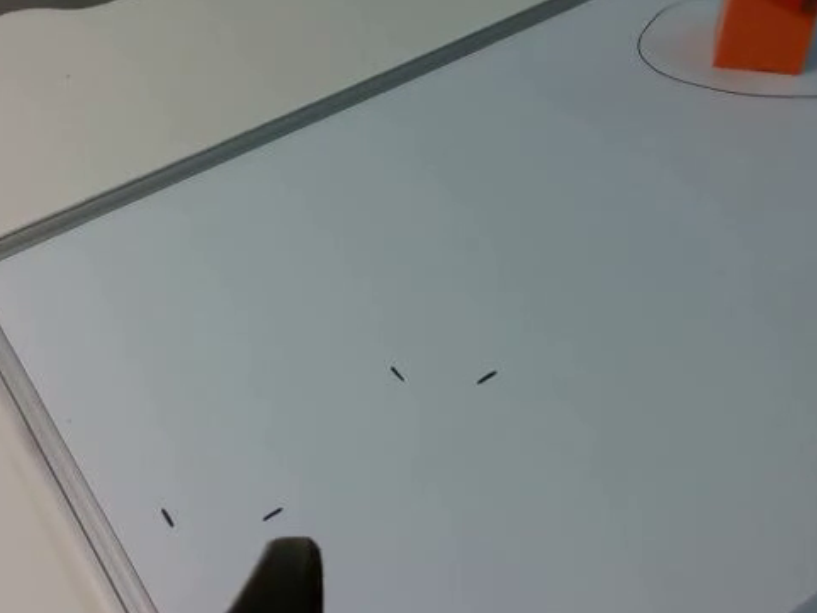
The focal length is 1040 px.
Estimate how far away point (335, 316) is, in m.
0.517
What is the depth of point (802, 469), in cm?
44.6
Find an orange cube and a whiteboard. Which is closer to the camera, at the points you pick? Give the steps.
Orange cube: pixel (761, 36), depth ≈ 61.0 cm
Whiteboard: pixel (529, 326), depth ≈ 50.5 cm
Depths: 50.5 < 61.0
Closer to the camera: whiteboard
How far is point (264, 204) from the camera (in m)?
0.575
